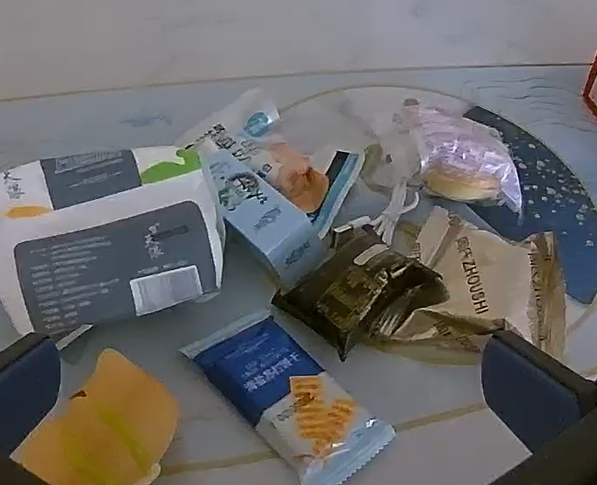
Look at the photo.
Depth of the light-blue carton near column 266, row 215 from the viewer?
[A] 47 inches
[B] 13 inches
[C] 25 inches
[B]

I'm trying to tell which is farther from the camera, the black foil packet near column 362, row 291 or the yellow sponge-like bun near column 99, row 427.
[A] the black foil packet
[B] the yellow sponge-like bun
[A]

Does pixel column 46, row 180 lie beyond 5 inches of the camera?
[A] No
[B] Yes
[B]

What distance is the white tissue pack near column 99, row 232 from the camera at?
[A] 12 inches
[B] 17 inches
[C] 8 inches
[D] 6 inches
[A]

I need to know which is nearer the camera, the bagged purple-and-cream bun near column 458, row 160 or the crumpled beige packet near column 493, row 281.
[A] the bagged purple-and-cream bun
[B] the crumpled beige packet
[B]

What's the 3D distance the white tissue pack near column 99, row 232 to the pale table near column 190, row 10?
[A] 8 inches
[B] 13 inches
[B]

